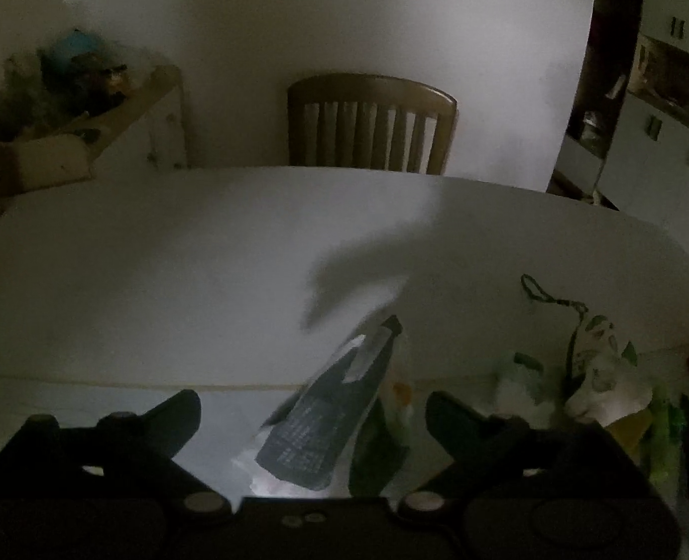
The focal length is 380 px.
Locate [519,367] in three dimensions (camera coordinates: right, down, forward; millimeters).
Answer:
(116, 55, 222)

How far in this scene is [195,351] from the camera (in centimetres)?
23.0

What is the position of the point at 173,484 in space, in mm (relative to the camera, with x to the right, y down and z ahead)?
(-33, 40, 60)

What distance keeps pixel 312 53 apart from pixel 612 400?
1.022 m

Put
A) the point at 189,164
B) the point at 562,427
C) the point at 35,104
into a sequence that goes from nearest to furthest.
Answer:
1. the point at 562,427
2. the point at 35,104
3. the point at 189,164

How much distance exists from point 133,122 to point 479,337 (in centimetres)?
66.6

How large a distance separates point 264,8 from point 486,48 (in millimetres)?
646

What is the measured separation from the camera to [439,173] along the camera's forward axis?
3.412 feet

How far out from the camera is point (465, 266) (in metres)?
0.329

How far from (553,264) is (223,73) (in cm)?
93.8

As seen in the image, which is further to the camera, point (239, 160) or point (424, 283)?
point (239, 160)

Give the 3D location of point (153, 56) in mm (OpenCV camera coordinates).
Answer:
(-505, -627, 792)

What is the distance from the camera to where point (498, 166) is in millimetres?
1203

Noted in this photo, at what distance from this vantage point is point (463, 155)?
116.5 centimetres

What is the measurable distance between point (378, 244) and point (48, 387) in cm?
29.5

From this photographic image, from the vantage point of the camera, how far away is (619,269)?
0.371m

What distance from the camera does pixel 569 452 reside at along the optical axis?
7.3 centimetres

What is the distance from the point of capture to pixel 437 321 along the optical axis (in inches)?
10.76

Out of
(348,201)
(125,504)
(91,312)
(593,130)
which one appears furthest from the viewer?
(593,130)

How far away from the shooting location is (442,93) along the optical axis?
905 mm

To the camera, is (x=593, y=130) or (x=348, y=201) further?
(x=593, y=130)

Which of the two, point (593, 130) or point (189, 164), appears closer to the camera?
point (189, 164)

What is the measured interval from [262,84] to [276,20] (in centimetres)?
19.2
